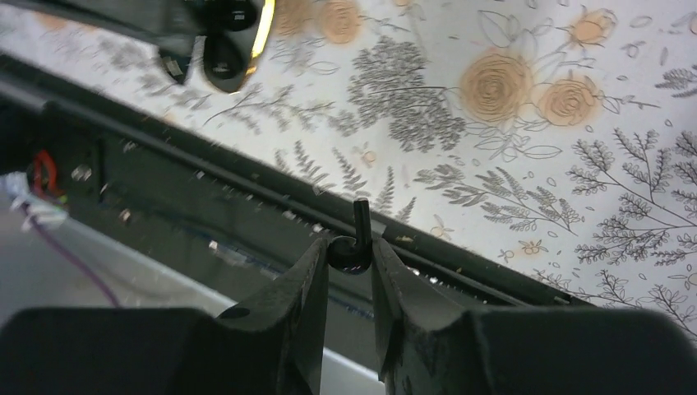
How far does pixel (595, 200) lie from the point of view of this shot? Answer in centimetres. roughly 22.0 cm
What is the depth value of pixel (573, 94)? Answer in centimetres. roughly 20.2 cm
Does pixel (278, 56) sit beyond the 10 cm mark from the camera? yes
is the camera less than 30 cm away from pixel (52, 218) no
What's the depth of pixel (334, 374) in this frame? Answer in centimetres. roughly 34.6 cm
